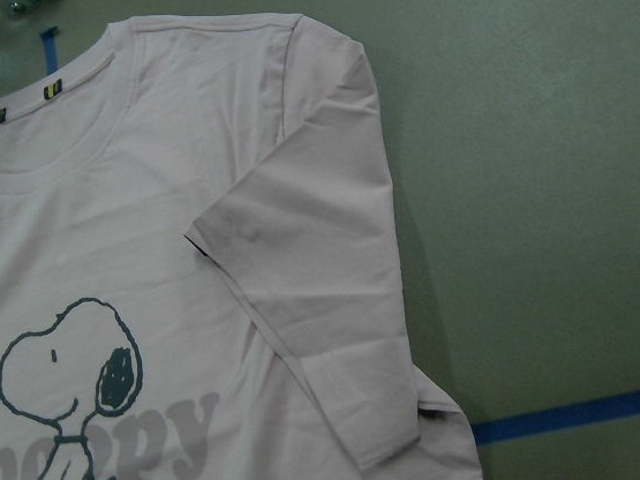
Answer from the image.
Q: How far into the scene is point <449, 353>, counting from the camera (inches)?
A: It's 10.7 inches away.
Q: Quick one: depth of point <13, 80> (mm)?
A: Depth: 419 millimetres.
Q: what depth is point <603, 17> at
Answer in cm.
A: Roughly 27.9 centimetres from the viewpoint.
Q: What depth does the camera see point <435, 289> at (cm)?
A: Looks like 28.0 centimetres.
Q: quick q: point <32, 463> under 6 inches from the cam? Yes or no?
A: No.
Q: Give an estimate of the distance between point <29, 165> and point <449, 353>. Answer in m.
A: Roughly 0.324 metres.
